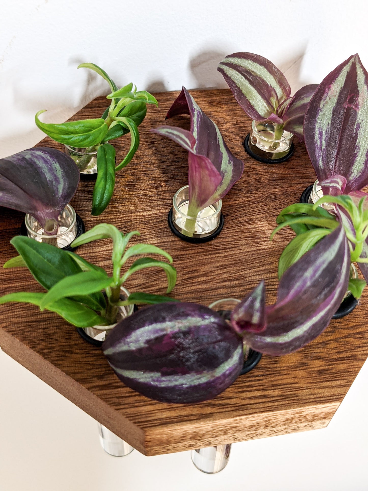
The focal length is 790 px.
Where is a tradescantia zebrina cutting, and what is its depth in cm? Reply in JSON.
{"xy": [214, 343], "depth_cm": 27.4}
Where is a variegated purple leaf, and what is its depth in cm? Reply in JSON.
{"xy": [175, 352], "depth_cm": 27.4}
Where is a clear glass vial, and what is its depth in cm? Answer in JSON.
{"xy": [107, 329], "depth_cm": 31.2}
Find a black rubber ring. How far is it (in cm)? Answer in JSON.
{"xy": [66, 247], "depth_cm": 33.7}
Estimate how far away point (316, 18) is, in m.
0.384
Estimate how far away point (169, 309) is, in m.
0.274
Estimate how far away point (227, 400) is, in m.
0.308
